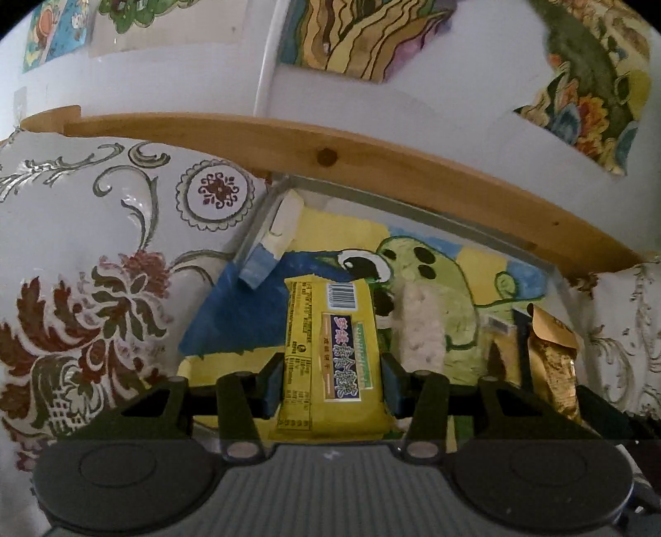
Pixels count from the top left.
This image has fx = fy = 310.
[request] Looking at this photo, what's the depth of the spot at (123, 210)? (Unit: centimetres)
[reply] 17.8 centimetres.
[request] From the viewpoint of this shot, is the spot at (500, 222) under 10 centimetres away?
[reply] No.
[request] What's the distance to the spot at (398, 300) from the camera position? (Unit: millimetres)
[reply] 243 millimetres.
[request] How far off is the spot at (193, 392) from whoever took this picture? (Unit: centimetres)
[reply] 9.2 centimetres.
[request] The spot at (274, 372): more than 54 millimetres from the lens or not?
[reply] Yes.
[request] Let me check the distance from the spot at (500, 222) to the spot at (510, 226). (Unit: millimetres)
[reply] 16 millimetres.
